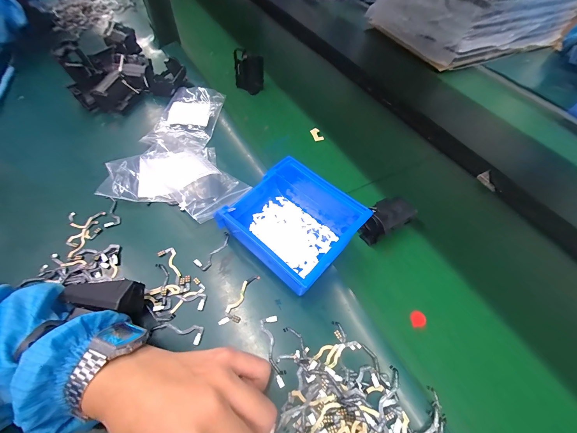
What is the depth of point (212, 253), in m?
0.31
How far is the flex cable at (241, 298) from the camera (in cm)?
27.9
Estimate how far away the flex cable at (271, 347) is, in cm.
25.3
